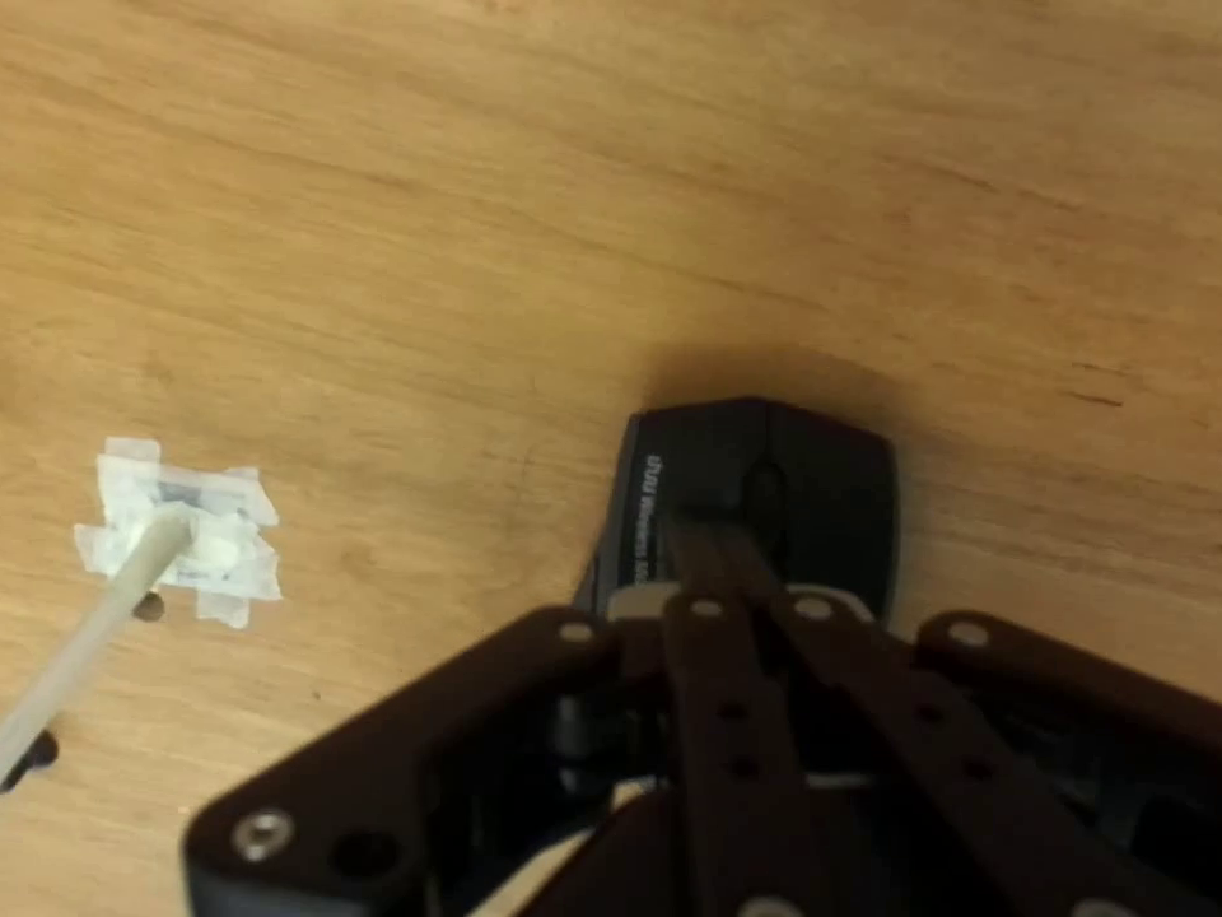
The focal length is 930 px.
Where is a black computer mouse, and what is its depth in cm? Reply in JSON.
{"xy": [747, 460], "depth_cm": 17.9}
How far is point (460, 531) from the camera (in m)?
0.214
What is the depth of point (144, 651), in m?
0.234
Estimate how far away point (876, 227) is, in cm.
18.2
